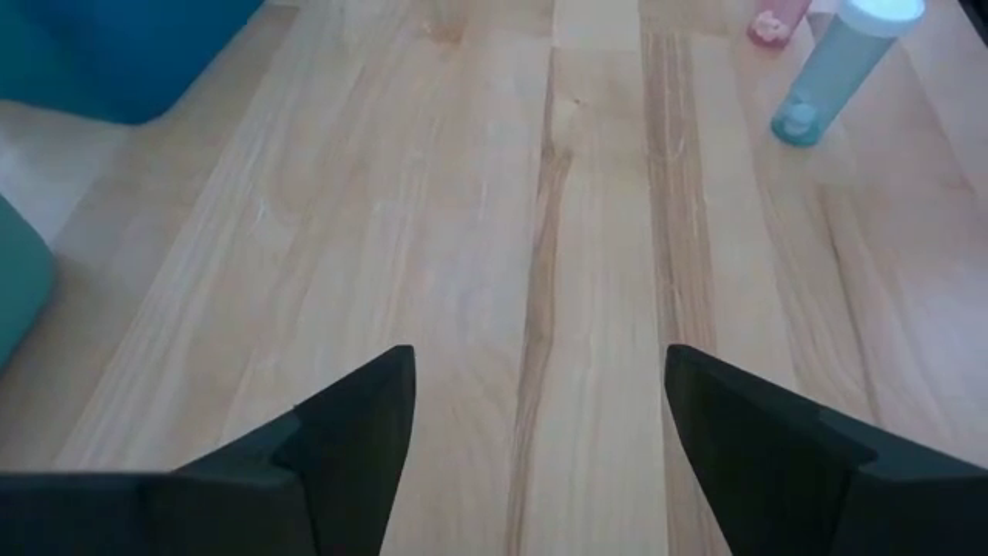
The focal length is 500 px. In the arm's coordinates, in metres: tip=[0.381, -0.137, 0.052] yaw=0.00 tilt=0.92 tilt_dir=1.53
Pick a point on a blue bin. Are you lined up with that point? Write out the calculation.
Blue bin: at (104, 59)
Where the gripper would land if lowered vertically: (521, 440)
Error right in the image ≈ -0.165 m
Error up in the image ≈ 0.137 m
Image right, in the arm's axes = (cos(yaw), sin(yaw)) = (cos(0.00), sin(0.00)) = (1.000, 0.000)
Image up, in the arm's axes = (-sin(yaw), cos(yaw)) = (0.000, 1.000)
Move = error right × image right + error up × image up = -0.165 × (1.000, 0.000) + 0.137 × (0.000, 1.000) = (-0.165, 0.137) m
Target = tip + move = (0.381, -0.137) + (-0.165, 0.137) = (0.216, 0.000) m
Distance to move = √((-0.165)² + 0.137²) = 0.214 m
Lined up (within 0.02 m)? 0.214 ≥ 0.02, so no
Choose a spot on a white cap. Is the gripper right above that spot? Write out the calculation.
White cap: at (872, 22)
Where the gripper would land if lowered vertically: (521, 440)
Error right in the image ≈ 0.123 m
Error up in the image ≈ 0.129 m
Image right, in the arm's axes = (cos(yaw), sin(yaw)) = (cos(0.00), sin(0.00)) = (1.000, 0.000)
Image up, in the arm's axes = (-sin(yaw), cos(yaw)) = (0.000, 1.000)
Move = error right × image right + error up × image up = 0.123 × (1.000, 0.000) + 0.129 × (0.000, 1.000) = (0.123, 0.129) m
Target = tip + move = (0.381, -0.137) + (0.123, 0.129) = (0.504, -0.008) m
Distance to move = √(0.123² + 0.129²) = 0.178 m
Lined up (within 0.02 m)? 0.178 ≥ 0.02, so no
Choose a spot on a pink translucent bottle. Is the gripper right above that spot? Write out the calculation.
Pink translucent bottle: at (769, 30)
Where the gripper would land if lowered vertically: (521, 440)
Error right in the image ≈ 0.134 m
Error up in the image ≈ 0.208 m
Image right, in the arm's axes = (cos(yaw), sin(yaw)) = (cos(0.00), sin(0.00)) = (1.000, 0.000)
Image up, in the arm's axes = (-sin(yaw), cos(yaw)) = (0.000, 1.000)
Move = error right × image right + error up × image up = 0.134 × (1.000, 0.000) + 0.208 × (0.000, 1.000) = (0.134, 0.208) m
Target = tip + move = (0.381, -0.137) + (0.134, 0.208) = (0.515, 0.071) m
Distance to move = √(0.134² + 0.208²) = 0.247 m
Lined up (within 0.02 m)? 0.247 ≥ 0.02, so no
